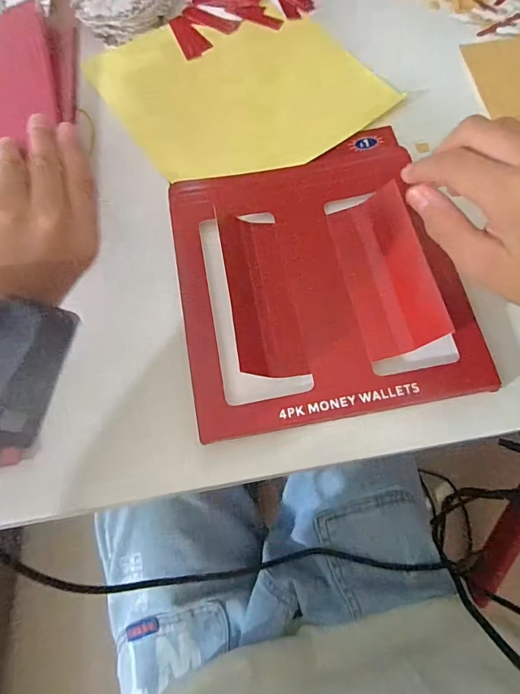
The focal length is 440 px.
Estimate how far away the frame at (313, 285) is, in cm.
31.0
